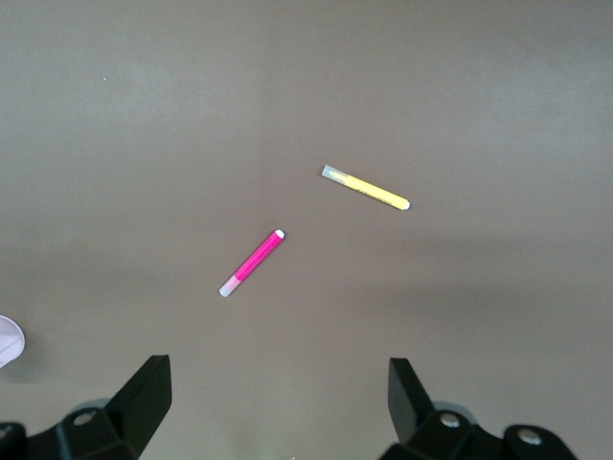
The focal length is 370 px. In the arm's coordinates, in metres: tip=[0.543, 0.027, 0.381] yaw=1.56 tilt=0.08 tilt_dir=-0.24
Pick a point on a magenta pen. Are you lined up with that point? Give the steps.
Magenta pen: at (278, 235)
Where the gripper would land: (303, 222)
Error right in the image ≈ -0.037 m
Error up in the image ≈ -0.016 m
Image right, in the arm's axes = (cos(yaw), sin(yaw)) = (cos(1.56), sin(1.56)) = (0.011, 1.000)
Image up, in the arm's axes = (-sin(yaw), cos(yaw)) = (-1.000, 0.011)
Move = error right · image right + error up · image up = -0.037 · (0.011, 1.000) + (-0.016) · (-1.000, 0.011) = (0.016, -0.037) m
New position = tip + move = (0.543, 0.027) + (0.016, -0.037) = (0.559, -0.010) m
Length of the move = √(0.016² + (-0.037)²) = 0.040 m
Lined up (within 0.02 m)? 0.040 ≥ 0.02, so no
